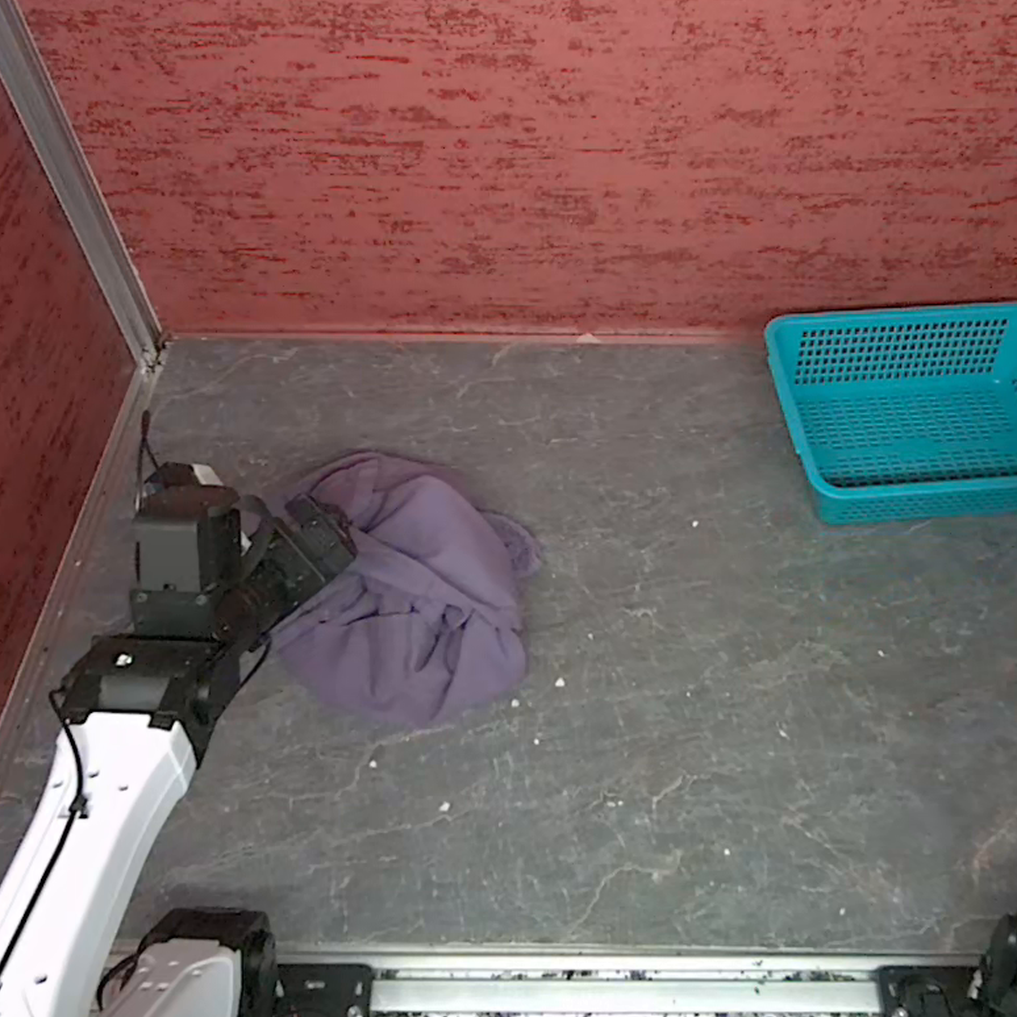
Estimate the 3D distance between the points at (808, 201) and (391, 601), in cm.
64.9
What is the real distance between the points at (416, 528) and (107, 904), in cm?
48.9
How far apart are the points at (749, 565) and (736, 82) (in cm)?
50.8
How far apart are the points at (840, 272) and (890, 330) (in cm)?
10.3
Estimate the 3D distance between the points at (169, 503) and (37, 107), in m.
0.599
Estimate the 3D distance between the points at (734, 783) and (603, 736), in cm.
12.8
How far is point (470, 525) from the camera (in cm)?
93.9
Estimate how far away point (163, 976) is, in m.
0.603
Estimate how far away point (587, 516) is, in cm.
107.0
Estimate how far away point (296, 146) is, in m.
1.043
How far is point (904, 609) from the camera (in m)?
0.998
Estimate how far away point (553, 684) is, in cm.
93.8
